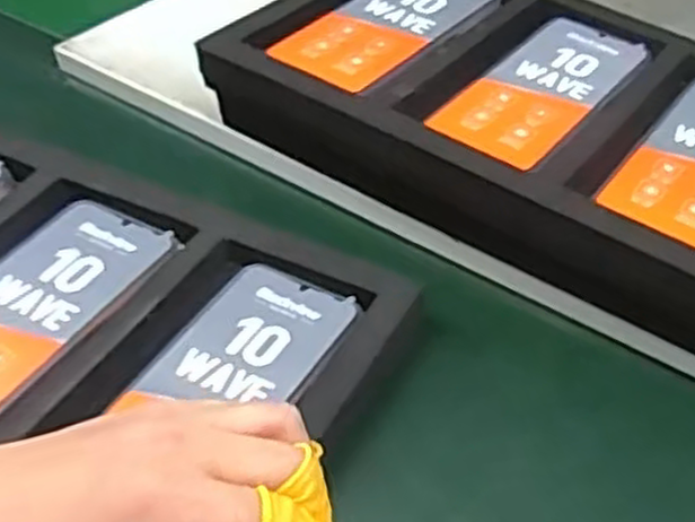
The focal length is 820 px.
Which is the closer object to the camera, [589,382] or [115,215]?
[589,382]

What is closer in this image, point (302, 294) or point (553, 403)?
point (553, 403)

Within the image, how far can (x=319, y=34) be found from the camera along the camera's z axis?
578 mm

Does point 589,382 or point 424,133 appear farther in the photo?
point 424,133

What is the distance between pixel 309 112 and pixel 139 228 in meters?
0.122

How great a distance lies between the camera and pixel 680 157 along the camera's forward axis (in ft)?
1.543

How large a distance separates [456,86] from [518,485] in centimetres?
25.7

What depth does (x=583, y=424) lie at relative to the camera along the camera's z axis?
1.382ft

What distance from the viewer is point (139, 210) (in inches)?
21.15

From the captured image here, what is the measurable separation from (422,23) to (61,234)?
27.0cm

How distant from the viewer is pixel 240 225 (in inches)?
20.20

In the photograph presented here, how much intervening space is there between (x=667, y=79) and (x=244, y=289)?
0.300 meters

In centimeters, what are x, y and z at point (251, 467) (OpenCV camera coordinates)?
(-2.9, 6.5, 26.5)

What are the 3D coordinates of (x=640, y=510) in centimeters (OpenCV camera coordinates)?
(14.5, 12.4, 38.5)

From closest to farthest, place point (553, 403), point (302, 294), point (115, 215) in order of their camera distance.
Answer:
point (553, 403) < point (302, 294) < point (115, 215)

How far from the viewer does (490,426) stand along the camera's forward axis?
423 millimetres

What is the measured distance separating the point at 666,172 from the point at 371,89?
0.187 metres

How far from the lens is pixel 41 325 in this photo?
0.481m

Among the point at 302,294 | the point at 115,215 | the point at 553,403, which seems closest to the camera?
the point at 553,403

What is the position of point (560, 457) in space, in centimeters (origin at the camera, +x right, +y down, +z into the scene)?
(11.0, 10.2, 41.0)

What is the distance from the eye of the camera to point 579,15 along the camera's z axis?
583mm

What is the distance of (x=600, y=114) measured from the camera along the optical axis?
0.499 m

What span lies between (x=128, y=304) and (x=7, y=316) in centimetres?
5.9
